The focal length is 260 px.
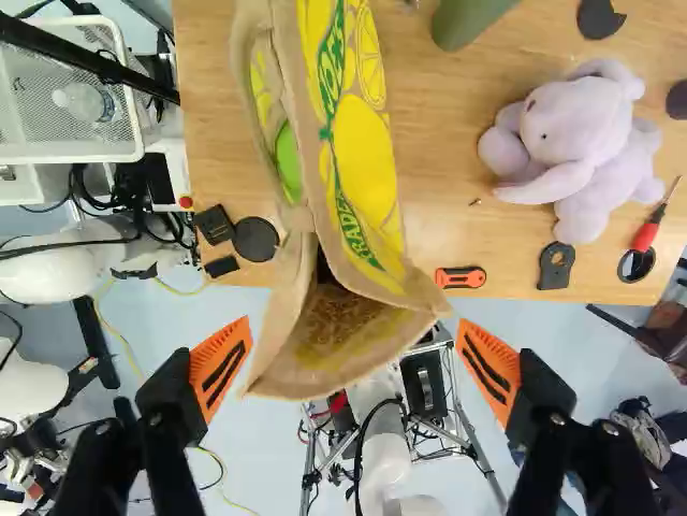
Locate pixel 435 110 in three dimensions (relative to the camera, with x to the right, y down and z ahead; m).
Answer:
(0.143, -0.272, 0.439)

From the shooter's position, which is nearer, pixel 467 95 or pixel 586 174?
pixel 586 174

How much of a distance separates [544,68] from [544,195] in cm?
23.6

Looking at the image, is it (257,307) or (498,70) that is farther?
(257,307)

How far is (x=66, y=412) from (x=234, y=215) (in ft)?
6.934

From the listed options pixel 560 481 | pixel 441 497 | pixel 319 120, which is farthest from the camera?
pixel 441 497

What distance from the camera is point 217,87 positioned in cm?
41.2

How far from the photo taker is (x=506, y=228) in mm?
520

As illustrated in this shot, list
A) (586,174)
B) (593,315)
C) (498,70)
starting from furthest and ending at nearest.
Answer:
(593,315)
(498,70)
(586,174)

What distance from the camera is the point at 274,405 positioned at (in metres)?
1.573

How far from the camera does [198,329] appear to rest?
1.364m

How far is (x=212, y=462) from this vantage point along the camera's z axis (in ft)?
5.675

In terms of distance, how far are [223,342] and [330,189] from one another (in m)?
0.157

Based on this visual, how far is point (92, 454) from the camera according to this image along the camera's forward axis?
0.090 meters

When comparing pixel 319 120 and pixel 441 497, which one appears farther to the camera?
pixel 441 497

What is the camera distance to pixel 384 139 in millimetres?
385

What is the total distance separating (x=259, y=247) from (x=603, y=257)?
0.732m

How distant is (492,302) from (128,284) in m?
1.876

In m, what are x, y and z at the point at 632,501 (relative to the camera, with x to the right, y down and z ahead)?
(0.088, 0.073, 0.074)

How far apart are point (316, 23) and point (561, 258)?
0.611 meters

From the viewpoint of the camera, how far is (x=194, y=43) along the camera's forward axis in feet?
1.279

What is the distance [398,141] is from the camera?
0.454 metres

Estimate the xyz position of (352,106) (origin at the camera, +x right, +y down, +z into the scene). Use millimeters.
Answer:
(1, -202, 320)
